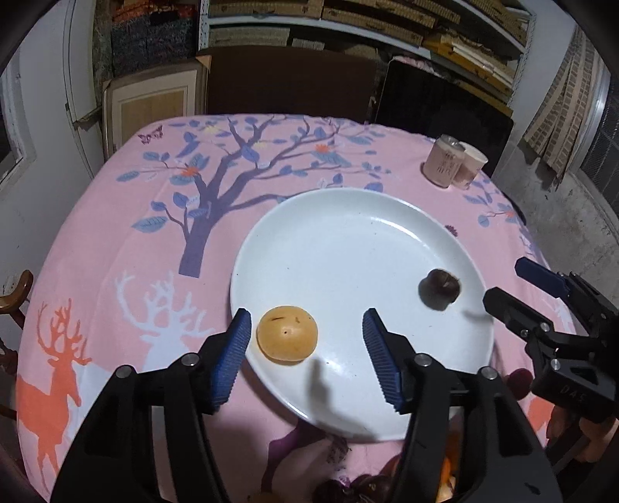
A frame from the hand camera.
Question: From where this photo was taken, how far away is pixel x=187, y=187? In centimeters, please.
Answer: About 28.4 cm from the camera.

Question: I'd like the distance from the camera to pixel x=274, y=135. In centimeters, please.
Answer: 40.3 cm, roughly.

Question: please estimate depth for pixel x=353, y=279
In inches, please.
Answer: Looks like 9.1 in.

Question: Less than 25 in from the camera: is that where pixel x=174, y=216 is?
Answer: yes

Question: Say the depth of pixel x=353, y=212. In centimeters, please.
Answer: The camera is 27.2 cm from pixel x=353, y=212.

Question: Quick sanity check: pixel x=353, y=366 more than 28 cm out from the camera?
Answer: no

